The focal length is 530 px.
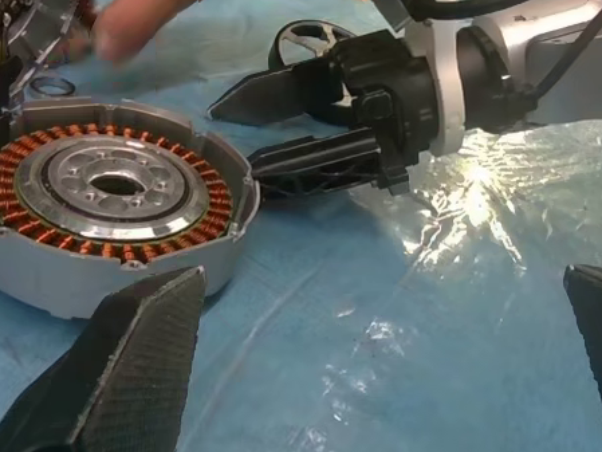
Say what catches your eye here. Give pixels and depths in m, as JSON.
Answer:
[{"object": "metal hub", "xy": [110, 181], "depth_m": 0.187}]

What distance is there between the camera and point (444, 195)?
0.314 m

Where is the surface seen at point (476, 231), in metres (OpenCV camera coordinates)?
(0.099, 0.003, 0.293)

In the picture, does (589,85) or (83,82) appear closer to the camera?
(589,85)

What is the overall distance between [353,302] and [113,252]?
0.100 metres

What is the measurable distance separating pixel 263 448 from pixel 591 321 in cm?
10.5

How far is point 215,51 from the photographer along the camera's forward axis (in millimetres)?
374

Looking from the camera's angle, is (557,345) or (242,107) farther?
(242,107)

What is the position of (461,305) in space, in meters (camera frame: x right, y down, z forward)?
(0.074, 0.036, 0.238)

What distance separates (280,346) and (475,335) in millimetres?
90

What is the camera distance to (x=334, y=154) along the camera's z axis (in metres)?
0.228

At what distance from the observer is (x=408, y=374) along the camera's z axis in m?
0.195

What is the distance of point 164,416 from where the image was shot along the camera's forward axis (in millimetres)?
82

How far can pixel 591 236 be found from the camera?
33.6 cm

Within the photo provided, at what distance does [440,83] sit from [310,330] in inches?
4.66

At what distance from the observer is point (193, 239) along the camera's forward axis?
0.175m

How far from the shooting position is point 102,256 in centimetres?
15.7

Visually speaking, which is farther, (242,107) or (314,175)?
(242,107)
